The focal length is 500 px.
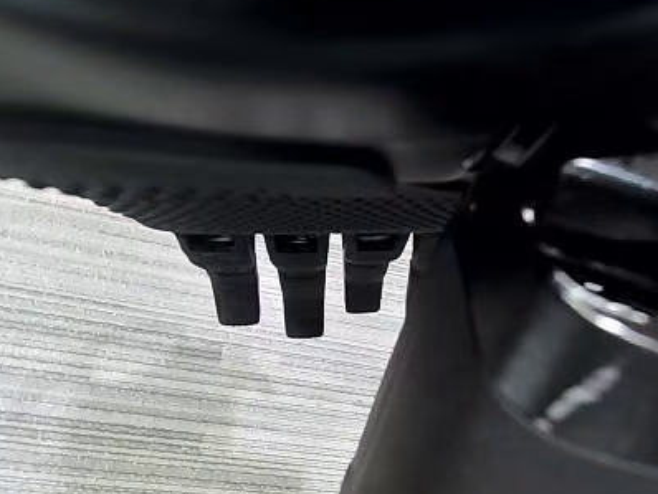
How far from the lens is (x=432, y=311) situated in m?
0.076

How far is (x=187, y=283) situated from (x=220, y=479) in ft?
0.811

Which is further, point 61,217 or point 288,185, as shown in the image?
point 61,217

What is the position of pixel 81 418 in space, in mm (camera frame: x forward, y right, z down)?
(575, -277, 195)

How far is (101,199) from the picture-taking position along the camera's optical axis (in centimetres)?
8.6

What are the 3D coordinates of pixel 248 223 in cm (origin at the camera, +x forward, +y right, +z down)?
(10.0, -1.5, -0.4)

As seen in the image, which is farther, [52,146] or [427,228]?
[427,228]

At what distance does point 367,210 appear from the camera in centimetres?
8.8

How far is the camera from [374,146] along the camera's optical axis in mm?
65

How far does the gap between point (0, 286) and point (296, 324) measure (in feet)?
1.857

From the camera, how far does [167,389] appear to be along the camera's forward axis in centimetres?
60.8

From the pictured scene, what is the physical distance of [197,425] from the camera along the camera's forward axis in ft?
1.961

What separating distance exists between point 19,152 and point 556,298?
71 mm

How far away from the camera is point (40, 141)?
2.60 inches

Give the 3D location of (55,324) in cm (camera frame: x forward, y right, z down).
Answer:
(61.2, -32.0, 9.3)

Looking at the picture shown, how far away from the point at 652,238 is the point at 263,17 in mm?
54

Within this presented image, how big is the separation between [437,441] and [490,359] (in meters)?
0.018

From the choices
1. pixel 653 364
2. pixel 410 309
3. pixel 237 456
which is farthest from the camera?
pixel 237 456

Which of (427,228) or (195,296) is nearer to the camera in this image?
(427,228)

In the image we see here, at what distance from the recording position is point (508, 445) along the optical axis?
6.6 cm

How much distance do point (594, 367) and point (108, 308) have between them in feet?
2.131

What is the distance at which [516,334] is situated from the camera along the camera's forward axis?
6.4 centimetres

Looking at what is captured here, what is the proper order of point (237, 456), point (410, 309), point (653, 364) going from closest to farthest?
point (653, 364) < point (410, 309) < point (237, 456)
